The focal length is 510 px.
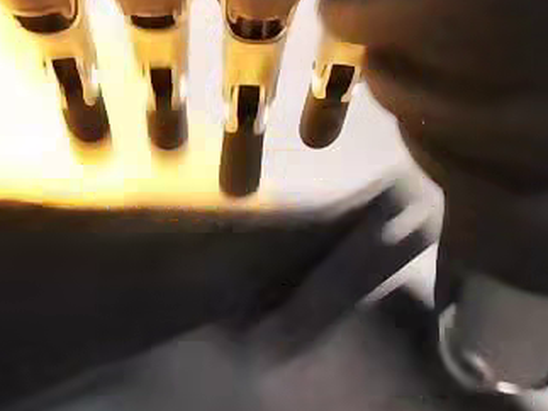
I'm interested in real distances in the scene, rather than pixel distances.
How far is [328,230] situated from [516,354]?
0.084 metres

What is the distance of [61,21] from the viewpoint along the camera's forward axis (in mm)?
99

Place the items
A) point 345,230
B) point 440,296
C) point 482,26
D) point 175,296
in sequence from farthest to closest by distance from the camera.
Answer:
point 345,230
point 175,296
point 440,296
point 482,26

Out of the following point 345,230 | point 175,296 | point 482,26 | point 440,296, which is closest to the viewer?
point 482,26

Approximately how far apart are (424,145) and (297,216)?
0.093m

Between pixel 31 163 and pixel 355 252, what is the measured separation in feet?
0.378

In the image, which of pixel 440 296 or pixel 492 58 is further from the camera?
pixel 440 296

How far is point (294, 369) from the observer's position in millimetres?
164

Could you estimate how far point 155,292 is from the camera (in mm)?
125

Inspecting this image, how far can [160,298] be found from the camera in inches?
5.00

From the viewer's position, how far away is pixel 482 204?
2.76 inches

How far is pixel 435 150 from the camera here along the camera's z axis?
6.4cm

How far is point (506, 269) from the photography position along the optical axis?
0.079 m

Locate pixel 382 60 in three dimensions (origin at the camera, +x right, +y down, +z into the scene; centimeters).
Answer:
(1.3, -1.7, 6.3)

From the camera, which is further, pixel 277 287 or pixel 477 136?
pixel 277 287

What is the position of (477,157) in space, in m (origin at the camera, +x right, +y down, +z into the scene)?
(0.024, -0.006, 0.063)

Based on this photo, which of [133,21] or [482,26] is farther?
[133,21]

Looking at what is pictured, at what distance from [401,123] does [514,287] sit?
3.3cm

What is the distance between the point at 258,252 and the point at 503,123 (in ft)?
0.320

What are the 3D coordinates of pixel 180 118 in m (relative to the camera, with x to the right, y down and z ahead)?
(-0.025, -0.023, 0.138)

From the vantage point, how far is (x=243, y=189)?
0.133m

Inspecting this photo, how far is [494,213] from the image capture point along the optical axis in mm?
71

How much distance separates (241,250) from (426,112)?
87mm
